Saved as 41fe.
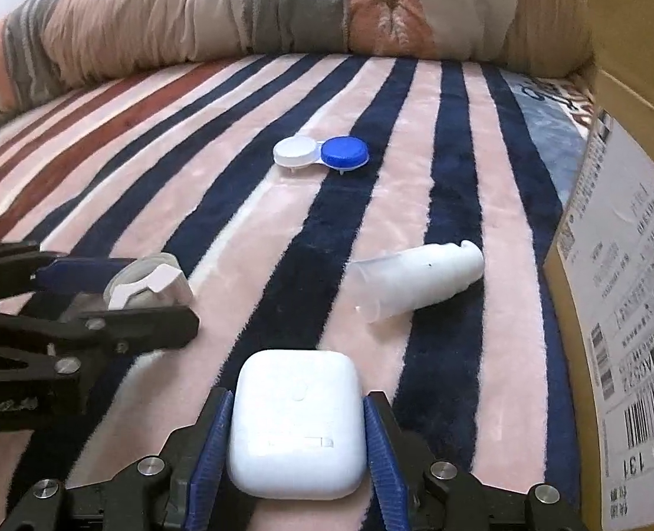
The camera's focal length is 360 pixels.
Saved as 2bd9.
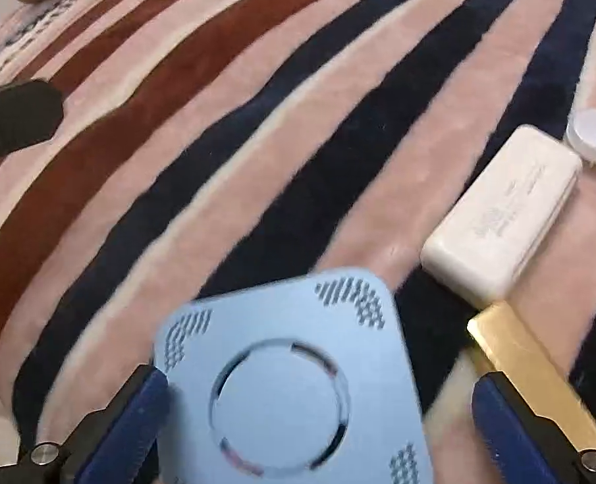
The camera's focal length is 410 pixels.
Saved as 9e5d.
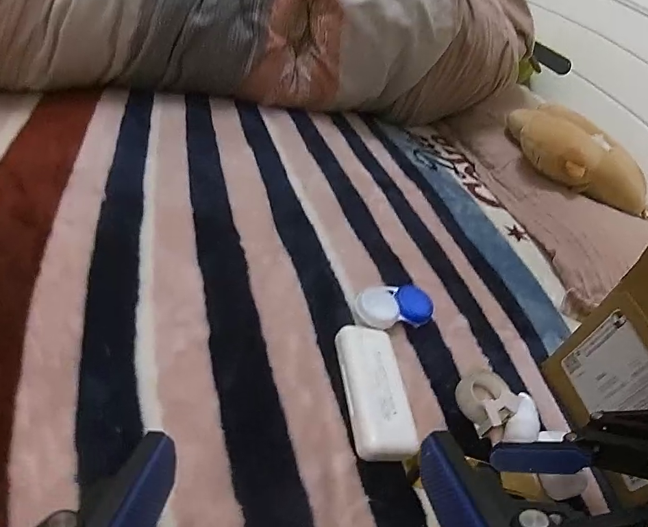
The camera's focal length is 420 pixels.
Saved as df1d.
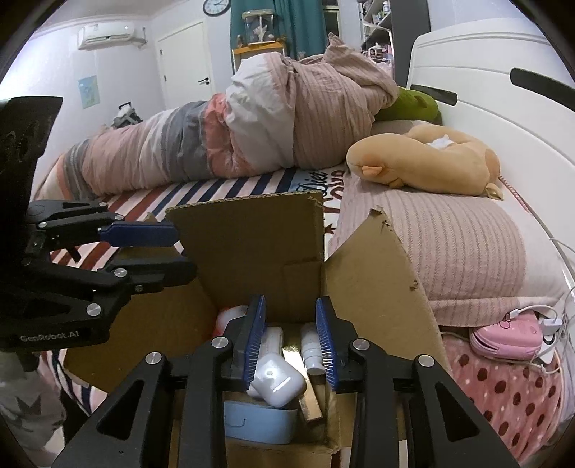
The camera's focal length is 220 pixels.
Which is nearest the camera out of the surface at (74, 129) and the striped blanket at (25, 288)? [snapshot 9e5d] The striped blanket at (25, 288)
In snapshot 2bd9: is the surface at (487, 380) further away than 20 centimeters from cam No
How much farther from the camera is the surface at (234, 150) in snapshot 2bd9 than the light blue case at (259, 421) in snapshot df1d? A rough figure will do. 8 centimeters
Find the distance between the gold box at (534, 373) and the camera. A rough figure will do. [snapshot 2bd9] Roughly 10 centimeters
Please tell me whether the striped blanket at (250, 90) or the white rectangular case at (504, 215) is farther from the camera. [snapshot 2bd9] The striped blanket
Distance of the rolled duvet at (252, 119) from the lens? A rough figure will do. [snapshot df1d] Roughly 45 centimeters
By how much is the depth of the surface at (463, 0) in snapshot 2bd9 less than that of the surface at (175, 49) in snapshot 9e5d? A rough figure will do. 17 centimeters
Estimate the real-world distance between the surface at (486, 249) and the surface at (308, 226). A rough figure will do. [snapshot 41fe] Roughly 10 centimeters
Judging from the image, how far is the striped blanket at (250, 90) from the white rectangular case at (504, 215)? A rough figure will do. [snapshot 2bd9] Roughly 16 centimeters
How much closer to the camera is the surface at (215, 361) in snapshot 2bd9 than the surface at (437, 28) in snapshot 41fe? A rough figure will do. 30 centimeters
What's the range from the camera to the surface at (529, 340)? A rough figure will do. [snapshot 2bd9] Roughly 11 centimeters
